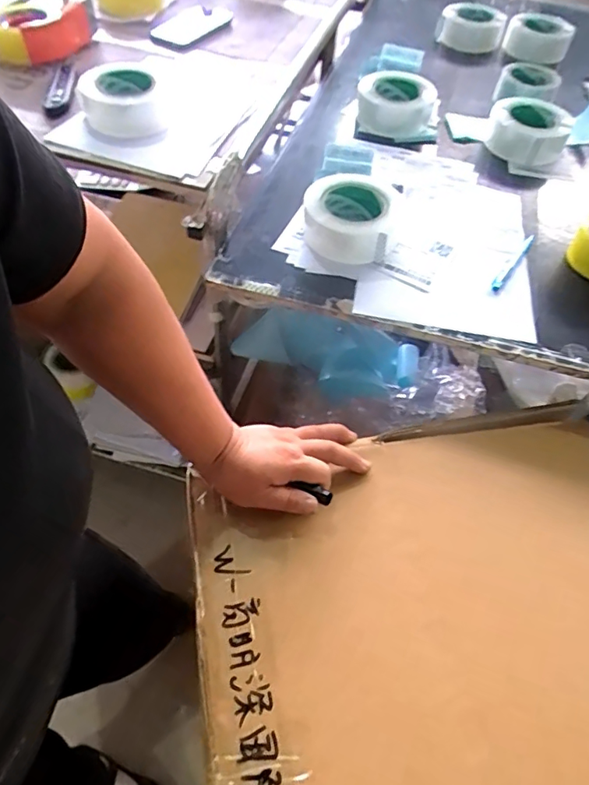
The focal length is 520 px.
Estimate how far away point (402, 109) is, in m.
0.85
